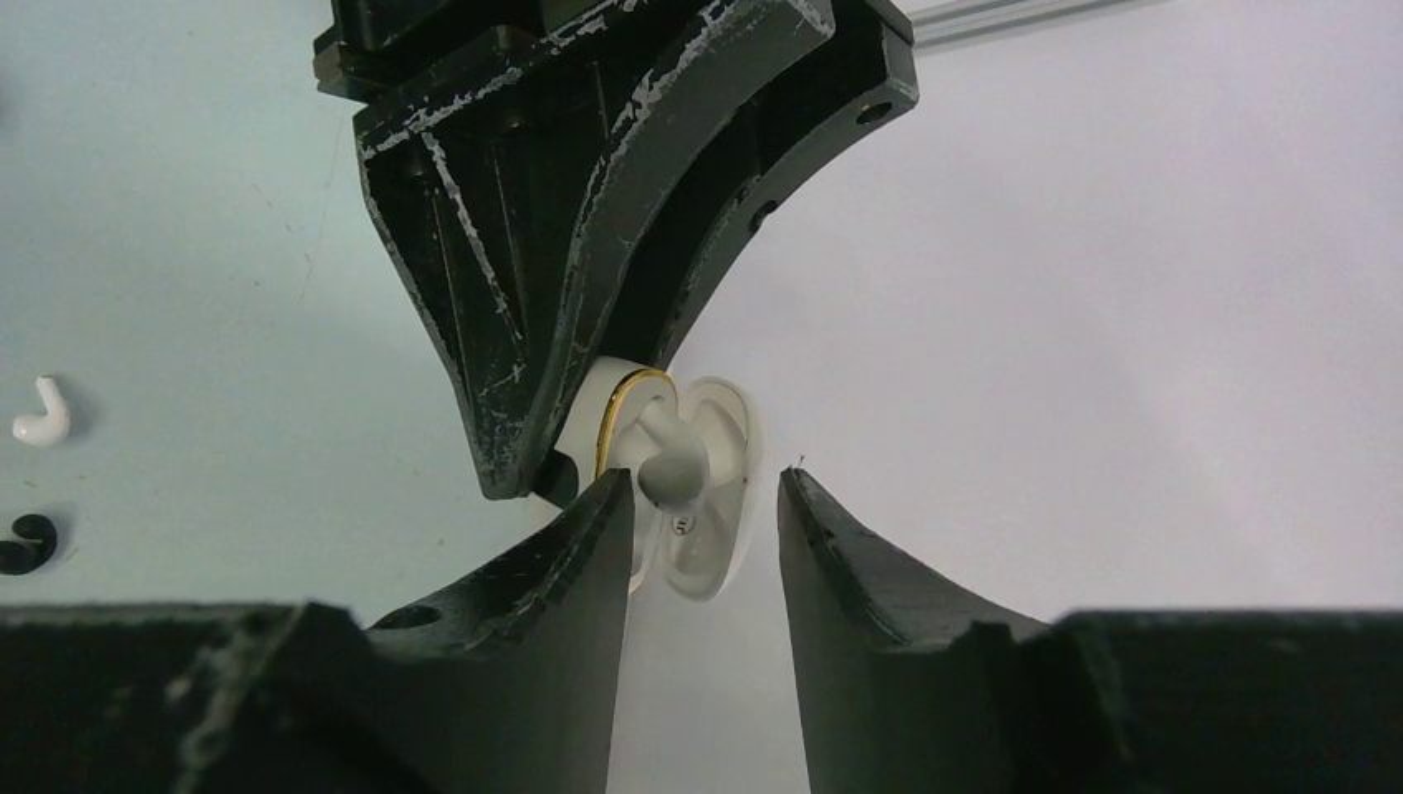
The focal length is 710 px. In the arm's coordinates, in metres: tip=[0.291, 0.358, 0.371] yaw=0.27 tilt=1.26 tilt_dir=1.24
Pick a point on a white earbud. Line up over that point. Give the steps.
White earbud: at (42, 430)
Where the gripper would land: (679, 480)
Offset right in the picture ≈ 0.000 m
Offset up in the picture ≈ 0.006 m
Picture right, in the arm's axes = (cos(yaw), sin(yaw)) = (cos(0.27), sin(0.27)) = (0.964, 0.267)
Picture up, in the arm's axes = (-sin(yaw), cos(yaw)) = (-0.267, 0.964)
Move = offset right * picture right + offset up * picture up = 0.000 * (0.964, 0.267) + 0.006 * (-0.267, 0.964) = (-0.002, 0.006) m
New position = tip + move = (0.291, 0.358) + (-0.002, 0.006) = (0.289, 0.364) m
Length of the move = sqrt((-0.002)^2 + 0.006^2) = 0.006 m
Lined up before the move (within 0.02 m)? 0.006 < 0.02, so yes
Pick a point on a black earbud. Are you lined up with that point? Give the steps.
Black earbud: at (27, 553)
Where the gripper would land: (679, 480)
Offset right in the picture ≈ -0.005 m
Offset up in the picture ≈ -0.048 m
Picture right, in the arm's axes = (cos(yaw), sin(yaw)) = (cos(0.27), sin(0.27)) = (0.964, 0.267)
Picture up, in the arm's axes = (-sin(yaw), cos(yaw)) = (-0.267, 0.964)
Move = offset right * picture right + offset up * picture up = -0.005 * (0.964, 0.267) + (-0.048) * (-0.267, 0.964) = (0.008, -0.048) m
New position = tip + move = (0.291, 0.358) + (0.008, -0.048) = (0.299, 0.310) m
Length of the move = sqrt(0.008^2 + (-0.048)^2) = 0.049 m
Lined up (within 0.02 m)? 0.049 >= 0.02, so no
